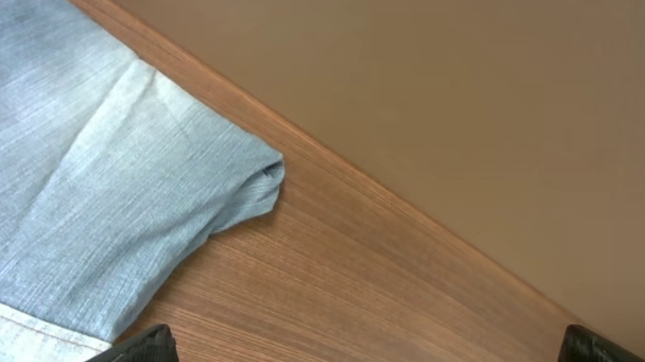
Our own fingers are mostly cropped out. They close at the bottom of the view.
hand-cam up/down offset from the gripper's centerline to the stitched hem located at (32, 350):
10.6 centimetres down
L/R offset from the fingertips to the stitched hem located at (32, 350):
19.9 centimetres left
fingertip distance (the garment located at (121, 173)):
29.8 centimetres
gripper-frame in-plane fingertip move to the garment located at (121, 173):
19.7 centimetres left; 4.2 centimetres down
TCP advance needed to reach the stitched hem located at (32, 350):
9.8 centimetres
